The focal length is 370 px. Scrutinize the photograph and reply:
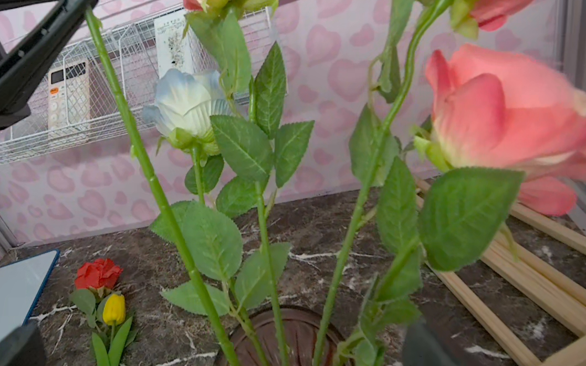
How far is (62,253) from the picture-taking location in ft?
2.558

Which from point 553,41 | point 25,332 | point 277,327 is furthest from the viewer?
point 553,41

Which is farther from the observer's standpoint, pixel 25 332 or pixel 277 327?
pixel 277 327

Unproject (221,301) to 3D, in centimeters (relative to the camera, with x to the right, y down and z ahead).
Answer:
(-5.3, 7.8, 27.4)

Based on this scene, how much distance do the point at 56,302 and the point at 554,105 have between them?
78.6 cm

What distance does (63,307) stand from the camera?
0.652 meters

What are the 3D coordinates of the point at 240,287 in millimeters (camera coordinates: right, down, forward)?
(-40, 70, 276)

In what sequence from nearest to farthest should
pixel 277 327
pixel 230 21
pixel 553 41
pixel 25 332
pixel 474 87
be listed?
pixel 25 332
pixel 474 87
pixel 230 21
pixel 277 327
pixel 553 41

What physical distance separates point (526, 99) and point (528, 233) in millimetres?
474

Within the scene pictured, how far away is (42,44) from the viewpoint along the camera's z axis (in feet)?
0.516

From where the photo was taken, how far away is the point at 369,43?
61.8 cm

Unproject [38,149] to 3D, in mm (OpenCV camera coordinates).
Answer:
(-426, -49, 553)

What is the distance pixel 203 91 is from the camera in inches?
10.92

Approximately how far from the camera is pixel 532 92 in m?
0.164

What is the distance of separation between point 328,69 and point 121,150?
1.457ft

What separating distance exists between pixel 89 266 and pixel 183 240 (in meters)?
0.515

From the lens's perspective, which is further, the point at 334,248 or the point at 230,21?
the point at 334,248

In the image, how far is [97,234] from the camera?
82.9 centimetres

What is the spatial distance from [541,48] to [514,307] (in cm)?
36.4

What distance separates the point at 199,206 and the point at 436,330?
0.581ft

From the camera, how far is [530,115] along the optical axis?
0.162 meters

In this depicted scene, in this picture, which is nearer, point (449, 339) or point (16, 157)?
point (449, 339)

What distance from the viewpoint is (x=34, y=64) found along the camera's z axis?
0.160 m
